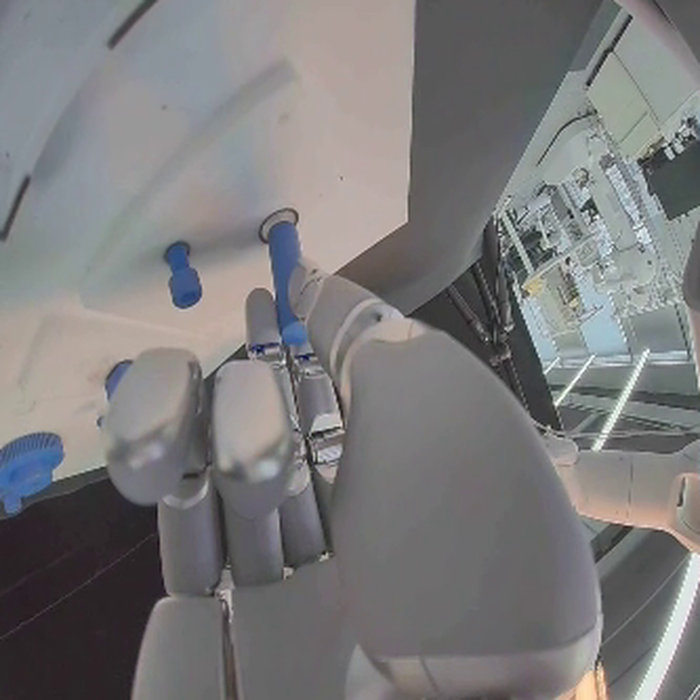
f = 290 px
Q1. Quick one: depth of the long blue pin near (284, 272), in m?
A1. 0.130 m

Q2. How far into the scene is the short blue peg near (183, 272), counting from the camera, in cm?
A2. 10.5 cm

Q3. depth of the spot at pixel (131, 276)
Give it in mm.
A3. 105 mm

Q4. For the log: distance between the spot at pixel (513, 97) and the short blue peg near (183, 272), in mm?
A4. 215 mm

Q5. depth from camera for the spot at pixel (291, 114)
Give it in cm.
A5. 9.5 cm

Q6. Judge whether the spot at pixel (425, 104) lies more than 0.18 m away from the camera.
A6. No

